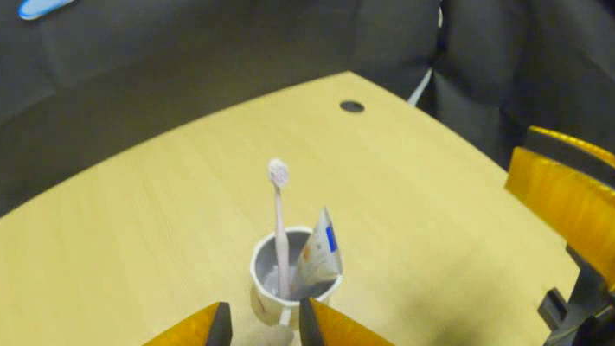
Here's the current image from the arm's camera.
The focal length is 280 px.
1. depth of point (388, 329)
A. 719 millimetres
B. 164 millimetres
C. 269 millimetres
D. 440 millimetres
C. 269 millimetres
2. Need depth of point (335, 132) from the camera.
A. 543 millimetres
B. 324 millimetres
A. 543 millimetres
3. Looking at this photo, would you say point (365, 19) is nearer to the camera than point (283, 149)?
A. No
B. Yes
A. No
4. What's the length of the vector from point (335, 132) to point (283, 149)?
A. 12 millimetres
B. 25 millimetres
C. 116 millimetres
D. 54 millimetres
C. 116 millimetres
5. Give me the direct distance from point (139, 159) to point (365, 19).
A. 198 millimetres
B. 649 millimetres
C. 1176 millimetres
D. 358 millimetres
B. 649 millimetres
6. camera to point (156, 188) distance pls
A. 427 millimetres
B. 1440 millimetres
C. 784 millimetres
A. 427 millimetres
